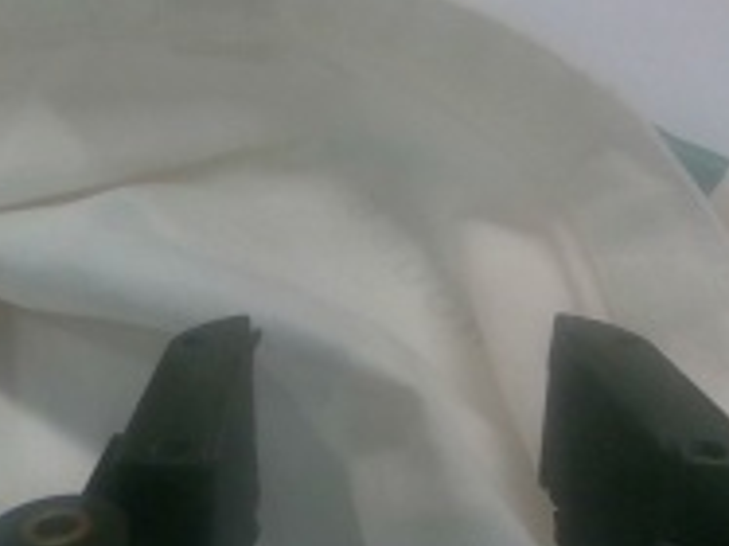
Measured from the camera, the closer of pixel (555, 25) and pixel (298, 220) is pixel (298, 220).
The z-distance from the camera to pixel (610, 111) is 7.4 inches.
The z-distance from the camera to pixel (142, 185) is 8.2 inches.
Relative to the camera, pixel (259, 150) sits at a depth of 8.4 inches.
Measured from the camera, pixel (688, 360) is 6.5 inches away.
Measured point to point, pixel (259, 150) and pixel (688, 360) are 4.4 inches apart.
Pixel (613, 169) and pixel (142, 185) are 4.4 inches apart.
From where the picture was taken, pixel (613, 169) is about 7.4 inches away.
